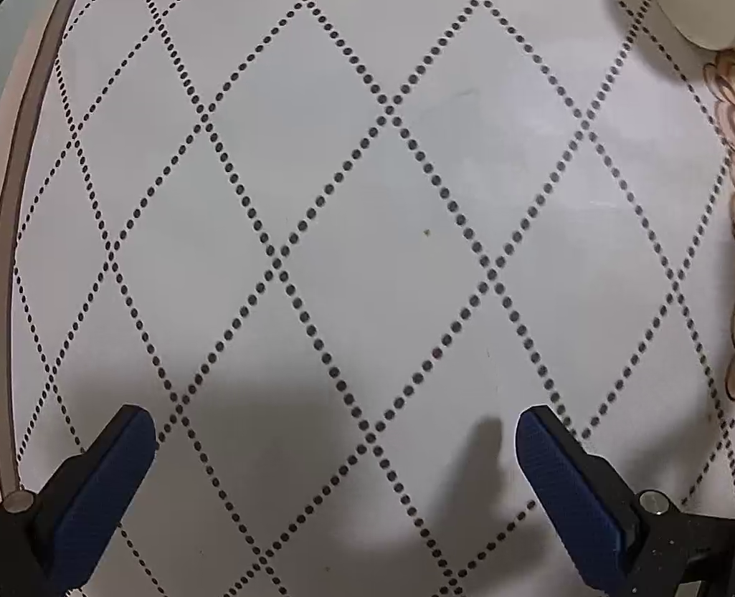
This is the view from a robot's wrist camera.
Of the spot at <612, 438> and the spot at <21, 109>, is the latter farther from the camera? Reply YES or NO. YES
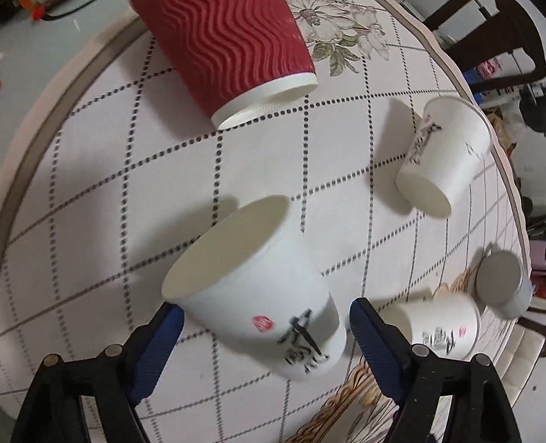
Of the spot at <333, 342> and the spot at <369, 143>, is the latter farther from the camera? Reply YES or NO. YES
